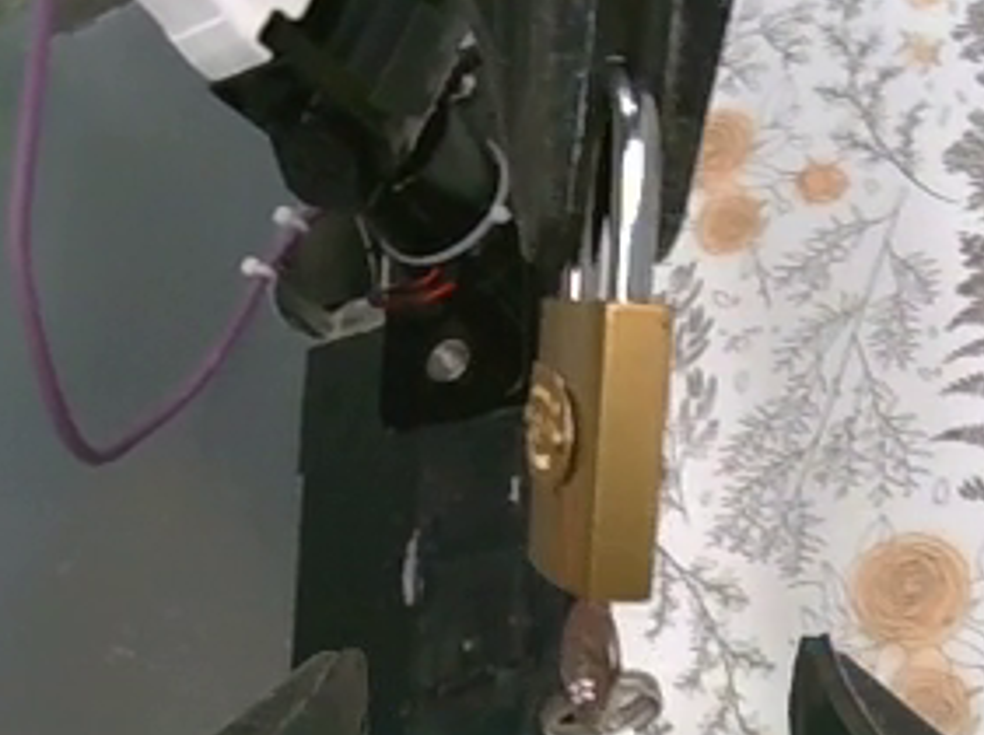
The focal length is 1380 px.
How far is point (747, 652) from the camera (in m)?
0.465
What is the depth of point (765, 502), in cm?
48.6
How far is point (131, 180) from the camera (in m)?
0.732
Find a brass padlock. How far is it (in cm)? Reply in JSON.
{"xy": [597, 414], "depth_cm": 14.1}
